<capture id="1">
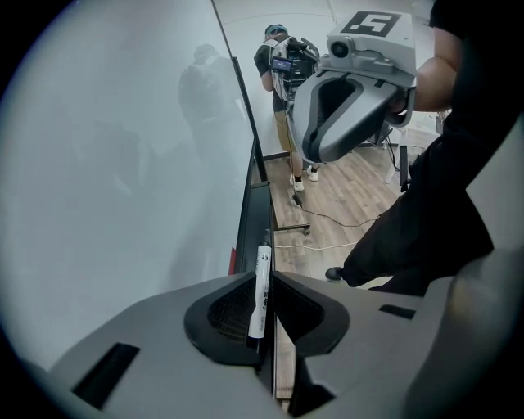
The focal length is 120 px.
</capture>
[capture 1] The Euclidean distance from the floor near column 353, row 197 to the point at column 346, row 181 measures 24.5 centimeters.
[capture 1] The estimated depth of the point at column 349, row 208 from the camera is 104.9 centimeters.
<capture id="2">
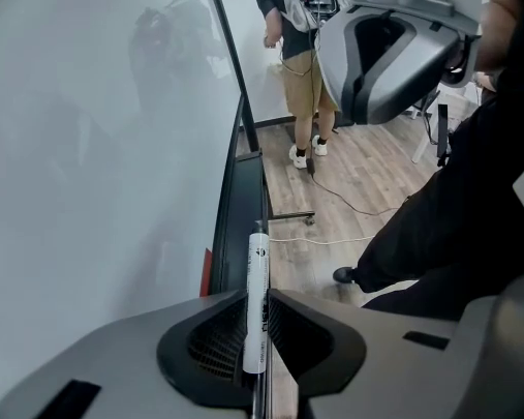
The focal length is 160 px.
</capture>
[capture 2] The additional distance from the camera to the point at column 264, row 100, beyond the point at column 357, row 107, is 143.9 centimeters.
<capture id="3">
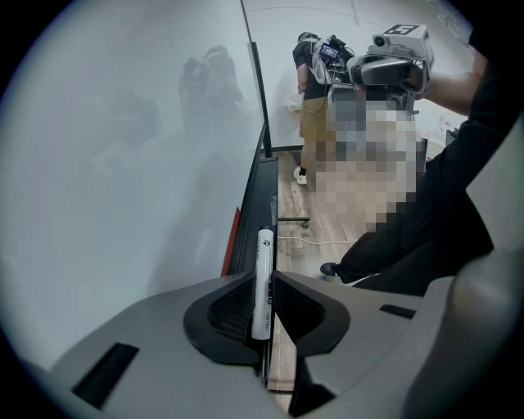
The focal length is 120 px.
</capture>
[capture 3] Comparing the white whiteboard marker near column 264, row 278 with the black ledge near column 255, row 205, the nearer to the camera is the white whiteboard marker.
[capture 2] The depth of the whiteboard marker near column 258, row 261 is 11.0 centimeters.
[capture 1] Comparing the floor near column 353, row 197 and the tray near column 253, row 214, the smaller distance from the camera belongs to the tray.
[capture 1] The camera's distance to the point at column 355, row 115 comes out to 6.2 centimeters.
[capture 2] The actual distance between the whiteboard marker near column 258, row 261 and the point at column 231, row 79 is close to 40.3 centimeters.
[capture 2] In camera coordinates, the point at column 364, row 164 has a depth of 121.2 centimeters.
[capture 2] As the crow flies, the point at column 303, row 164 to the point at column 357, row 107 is 124.0 centimeters.
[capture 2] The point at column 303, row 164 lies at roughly 123.1 centimeters from the camera.
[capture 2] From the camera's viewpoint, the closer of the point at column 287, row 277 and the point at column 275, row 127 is the point at column 287, row 277.
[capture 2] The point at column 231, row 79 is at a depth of 30.5 centimeters.
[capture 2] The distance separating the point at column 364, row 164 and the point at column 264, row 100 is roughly 120.4 centimeters.
